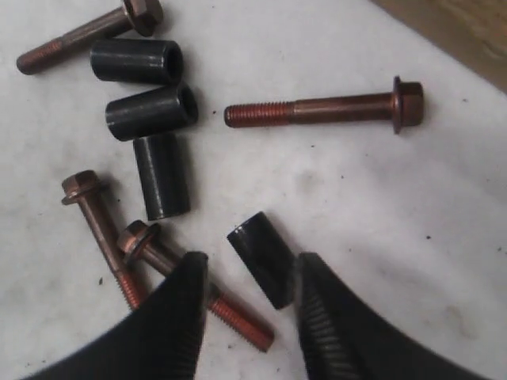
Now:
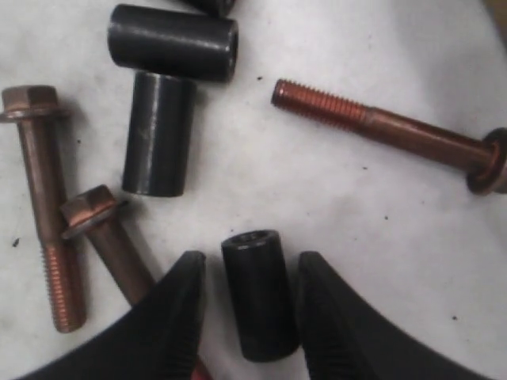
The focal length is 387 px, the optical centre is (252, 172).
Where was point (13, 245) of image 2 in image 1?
[100, 283]
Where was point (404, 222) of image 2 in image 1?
[358, 175]
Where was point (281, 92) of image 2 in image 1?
[229, 115]
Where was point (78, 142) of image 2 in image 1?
[118, 200]
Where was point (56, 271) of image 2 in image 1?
[129, 290]
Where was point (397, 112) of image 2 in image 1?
[320, 96]
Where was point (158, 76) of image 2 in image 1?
[146, 137]
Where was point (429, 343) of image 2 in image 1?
[417, 263]
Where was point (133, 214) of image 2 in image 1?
[168, 235]
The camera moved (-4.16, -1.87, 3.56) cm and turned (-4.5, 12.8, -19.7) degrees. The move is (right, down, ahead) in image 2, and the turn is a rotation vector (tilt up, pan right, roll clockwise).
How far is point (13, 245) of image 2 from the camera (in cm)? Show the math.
Match in image 1: (100, 283)
Lens distortion: small
Corrected for the turn = (100, 283) rotated by (4.5, -12.8, 19.7) degrees = (-35, 184)
Shift in y = 184 − 245 = -61 px
Pixels from centre = 184 − 172 = 12 px
Depth = (focal length × move down − pixels from centre × move ahead) ÷ shift = (387 × (-1.87) − 12 × 3.56) ÷ (-61) = (-723.69 − 42.72) ÷ (-61) = -766.41 ÷ (-61) = 12.6 cm
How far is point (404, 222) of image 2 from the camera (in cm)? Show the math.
Match in image 1: (358, 175)
Lens distortion: small
Corrected for the turn = (358, 175) rotated by (4.5, -12.8, 19.7) degrees = (269, 165)
Shift in x = 269 − 404 = -135 px
Pixels from centre = 269 − 252 = 17 px
Depth = (focal length × move right − pixels from centre × move ahead) ÷ shift = (387 × (-4.16) − 17 × 3.56) ÷ (-135) = (-1609.92 − 60.52) ÷ (-135) = -1670.44 ÷ (-135) = 12.4 cm
